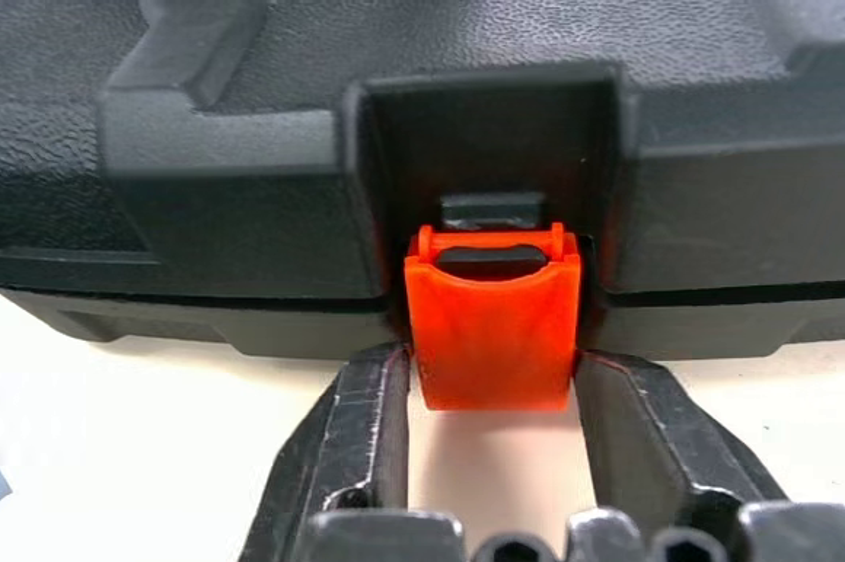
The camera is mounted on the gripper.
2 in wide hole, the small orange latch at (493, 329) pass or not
yes
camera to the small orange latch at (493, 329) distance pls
Estimated at 9.0 cm.
